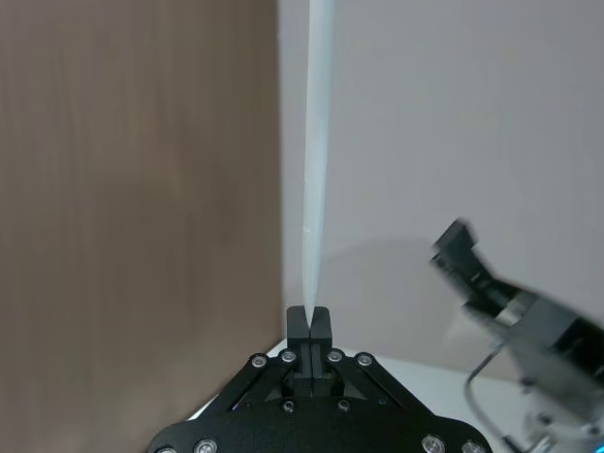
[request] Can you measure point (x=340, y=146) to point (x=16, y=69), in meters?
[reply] about 0.515 m
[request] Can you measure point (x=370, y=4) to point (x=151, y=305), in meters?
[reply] about 0.585 m
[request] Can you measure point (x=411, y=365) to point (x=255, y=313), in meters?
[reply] about 0.306 m
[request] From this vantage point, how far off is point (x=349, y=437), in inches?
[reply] about 5.0 in
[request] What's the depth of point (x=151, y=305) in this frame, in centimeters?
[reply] about 52.4 cm
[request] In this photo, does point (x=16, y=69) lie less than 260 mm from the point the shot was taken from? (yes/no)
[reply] no
